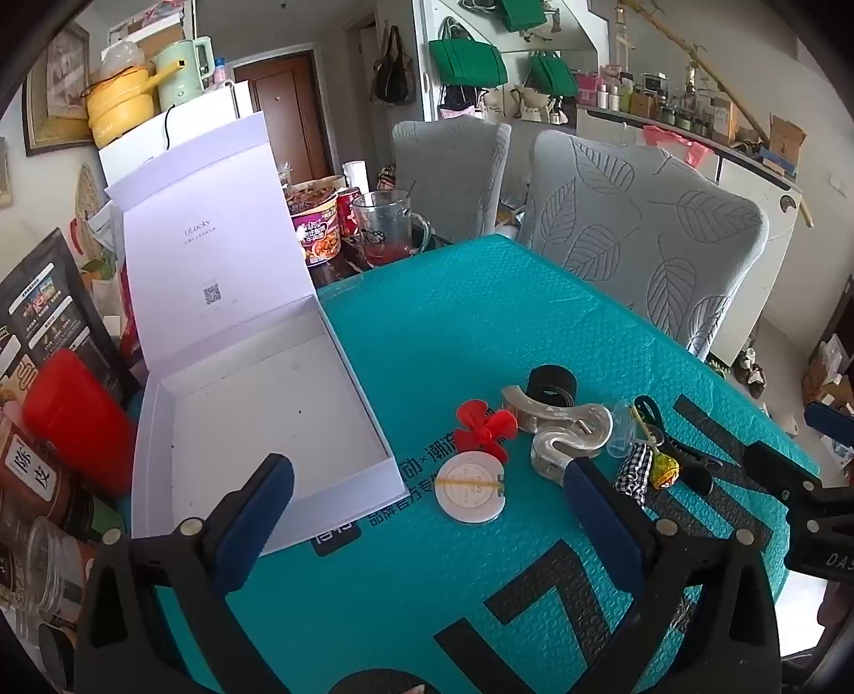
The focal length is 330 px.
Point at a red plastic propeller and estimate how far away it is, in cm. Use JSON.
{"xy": [481, 434], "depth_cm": 23.5}
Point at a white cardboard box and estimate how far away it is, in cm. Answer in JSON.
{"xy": [250, 377], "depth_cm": 32.5}
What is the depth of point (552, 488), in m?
0.219
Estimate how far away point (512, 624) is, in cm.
15.3
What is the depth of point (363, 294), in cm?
41.2
